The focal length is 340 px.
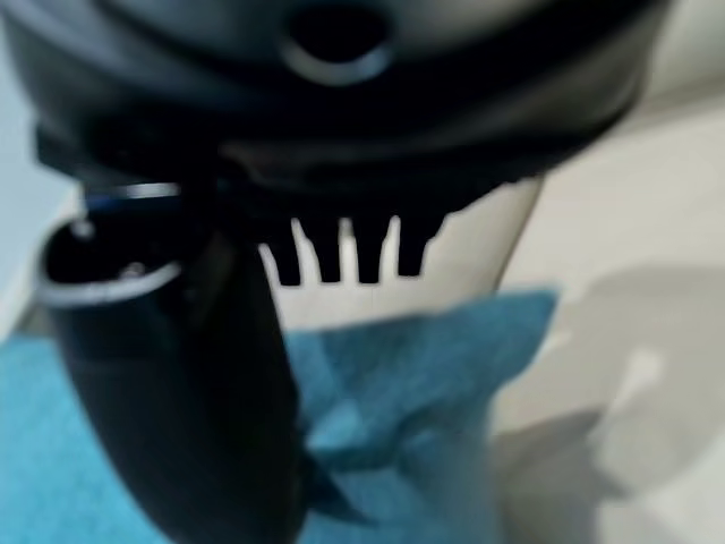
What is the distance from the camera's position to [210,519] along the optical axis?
6.9 centimetres

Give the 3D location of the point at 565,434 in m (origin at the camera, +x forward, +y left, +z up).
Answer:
(0.249, -0.148, -0.110)

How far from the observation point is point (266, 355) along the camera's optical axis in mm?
74

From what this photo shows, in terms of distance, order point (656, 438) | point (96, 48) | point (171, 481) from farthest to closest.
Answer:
1. point (656, 438)
2. point (171, 481)
3. point (96, 48)

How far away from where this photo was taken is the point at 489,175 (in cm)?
6.8

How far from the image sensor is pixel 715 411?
19.4 centimetres

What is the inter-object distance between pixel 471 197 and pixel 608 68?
0.033m

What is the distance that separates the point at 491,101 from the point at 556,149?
0.020 meters

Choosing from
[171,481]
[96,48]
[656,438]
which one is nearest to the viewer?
[96,48]

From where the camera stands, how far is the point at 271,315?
7.6cm

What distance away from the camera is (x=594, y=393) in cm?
25.2

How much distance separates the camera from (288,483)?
84 millimetres

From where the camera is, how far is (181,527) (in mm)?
68

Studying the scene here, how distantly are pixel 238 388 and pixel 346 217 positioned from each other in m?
0.047

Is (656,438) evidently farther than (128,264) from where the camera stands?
Yes

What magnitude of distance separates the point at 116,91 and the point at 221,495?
0.072m

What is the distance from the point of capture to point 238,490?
7.0 cm

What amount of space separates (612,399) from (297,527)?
0.803 feet

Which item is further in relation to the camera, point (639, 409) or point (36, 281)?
point (639, 409)

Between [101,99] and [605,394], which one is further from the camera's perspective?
[605,394]

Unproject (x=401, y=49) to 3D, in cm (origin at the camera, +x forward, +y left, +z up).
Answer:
(4.6, -0.5, 3.1)

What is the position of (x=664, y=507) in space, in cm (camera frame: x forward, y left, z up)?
(19.1, -17.2, -12.7)

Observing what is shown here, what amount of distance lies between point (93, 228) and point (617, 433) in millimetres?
296
